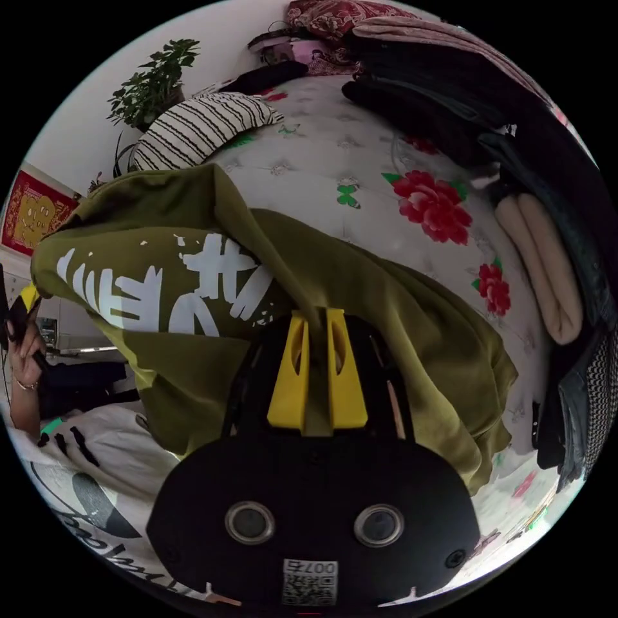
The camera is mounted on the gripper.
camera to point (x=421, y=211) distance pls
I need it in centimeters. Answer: 17.4 cm
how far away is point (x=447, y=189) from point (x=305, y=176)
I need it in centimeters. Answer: 20.1 cm
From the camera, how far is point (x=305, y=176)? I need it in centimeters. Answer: 20.0 cm
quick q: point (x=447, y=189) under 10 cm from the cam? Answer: No
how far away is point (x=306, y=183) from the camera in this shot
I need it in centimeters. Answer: 19.7 cm
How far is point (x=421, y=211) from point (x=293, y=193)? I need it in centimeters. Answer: 16.0 cm
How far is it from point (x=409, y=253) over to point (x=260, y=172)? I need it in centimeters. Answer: 23.3 cm
